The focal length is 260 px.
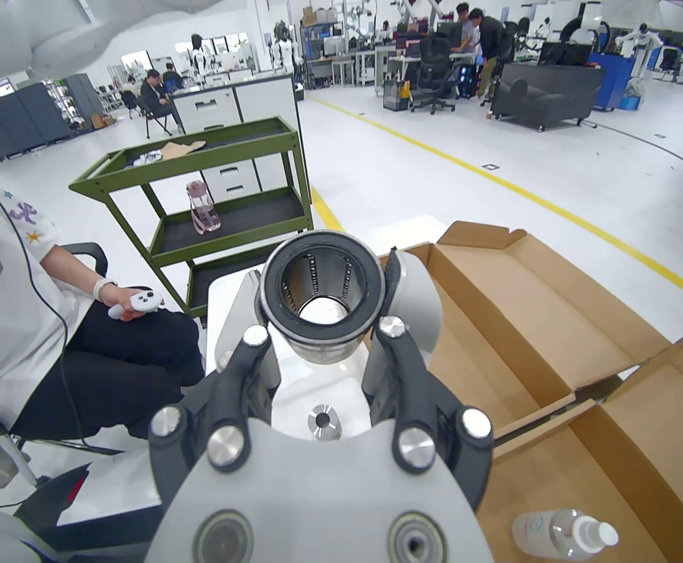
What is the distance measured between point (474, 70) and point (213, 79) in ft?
12.26

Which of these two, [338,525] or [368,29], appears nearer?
[338,525]

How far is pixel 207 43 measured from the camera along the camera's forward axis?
429.4 centimetres

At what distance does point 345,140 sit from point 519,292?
3.05 meters

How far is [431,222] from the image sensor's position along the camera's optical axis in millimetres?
643

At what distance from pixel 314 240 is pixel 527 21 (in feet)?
14.42

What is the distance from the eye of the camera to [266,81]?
4.633 feet

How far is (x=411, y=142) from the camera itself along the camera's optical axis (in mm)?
2729

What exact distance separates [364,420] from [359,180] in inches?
82.69

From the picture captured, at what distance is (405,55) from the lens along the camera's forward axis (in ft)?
11.62

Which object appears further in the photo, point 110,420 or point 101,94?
point 101,94

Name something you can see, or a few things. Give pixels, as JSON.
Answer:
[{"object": "bottle", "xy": [561, 531]}]

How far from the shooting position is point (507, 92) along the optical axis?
2.75m

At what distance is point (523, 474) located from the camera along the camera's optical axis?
273 millimetres

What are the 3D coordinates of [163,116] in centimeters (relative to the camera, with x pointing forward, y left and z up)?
(369.6, 255.4, 229.3)

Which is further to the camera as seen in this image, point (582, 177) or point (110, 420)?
point (582, 177)

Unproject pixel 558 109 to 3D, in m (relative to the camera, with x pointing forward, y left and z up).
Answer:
(2.430, -2.341, 1.654)

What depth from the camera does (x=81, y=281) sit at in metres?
0.58
